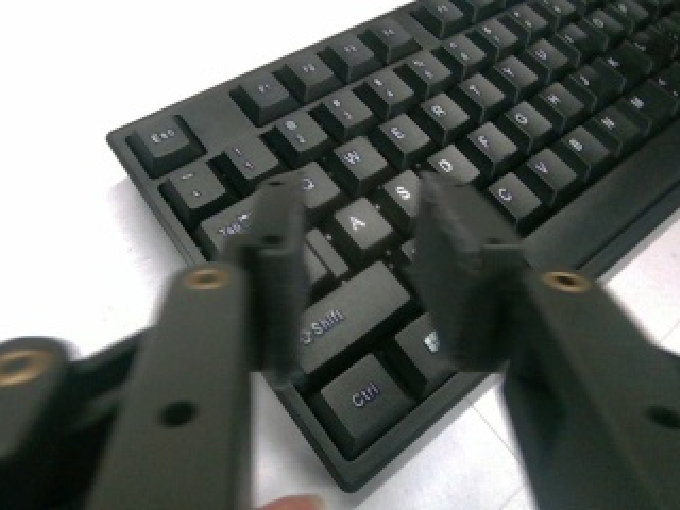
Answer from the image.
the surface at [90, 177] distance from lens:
155 millimetres.
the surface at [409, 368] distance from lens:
119 millimetres.
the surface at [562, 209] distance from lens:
152 millimetres.
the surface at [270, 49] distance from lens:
194 millimetres.
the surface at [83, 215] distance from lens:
148 millimetres.
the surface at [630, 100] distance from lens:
174 millimetres.
